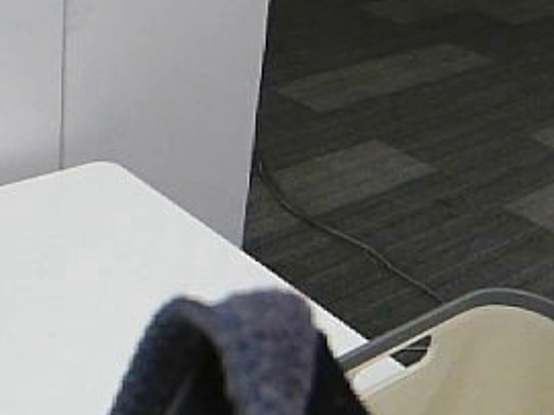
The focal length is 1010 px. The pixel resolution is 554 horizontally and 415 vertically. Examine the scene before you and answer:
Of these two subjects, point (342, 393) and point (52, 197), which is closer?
point (342, 393)

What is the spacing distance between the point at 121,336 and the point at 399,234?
6.322 ft

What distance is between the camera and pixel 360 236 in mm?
2842

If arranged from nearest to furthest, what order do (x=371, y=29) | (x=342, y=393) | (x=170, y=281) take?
1. (x=342, y=393)
2. (x=170, y=281)
3. (x=371, y=29)

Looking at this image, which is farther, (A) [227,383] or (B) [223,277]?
(B) [223,277]

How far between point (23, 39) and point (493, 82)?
298.9cm

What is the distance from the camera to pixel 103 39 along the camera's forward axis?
134.2 cm

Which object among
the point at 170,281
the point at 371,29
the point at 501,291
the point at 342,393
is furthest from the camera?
the point at 371,29

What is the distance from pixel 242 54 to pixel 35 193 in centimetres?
46.9

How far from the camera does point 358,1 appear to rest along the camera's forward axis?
476.7 centimetres

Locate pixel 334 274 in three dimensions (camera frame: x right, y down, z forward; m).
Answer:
(0.149, 0.175, 2.651)

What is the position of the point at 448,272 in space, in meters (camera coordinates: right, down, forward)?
(0.456, 0.172, 2.712)

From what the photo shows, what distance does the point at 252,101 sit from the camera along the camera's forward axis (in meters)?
1.651

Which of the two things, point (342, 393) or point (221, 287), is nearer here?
point (342, 393)

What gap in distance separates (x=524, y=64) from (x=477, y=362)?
11.819ft

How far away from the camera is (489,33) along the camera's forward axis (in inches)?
177.22

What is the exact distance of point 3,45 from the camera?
4.006 ft

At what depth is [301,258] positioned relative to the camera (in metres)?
2.708

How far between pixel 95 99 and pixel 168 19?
0.527 ft

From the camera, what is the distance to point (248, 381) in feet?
0.334

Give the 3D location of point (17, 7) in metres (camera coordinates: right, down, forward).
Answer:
(-0.317, -0.244, 1.214)

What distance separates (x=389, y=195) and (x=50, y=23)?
1.919 m

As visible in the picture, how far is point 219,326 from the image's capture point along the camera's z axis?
0.113 m
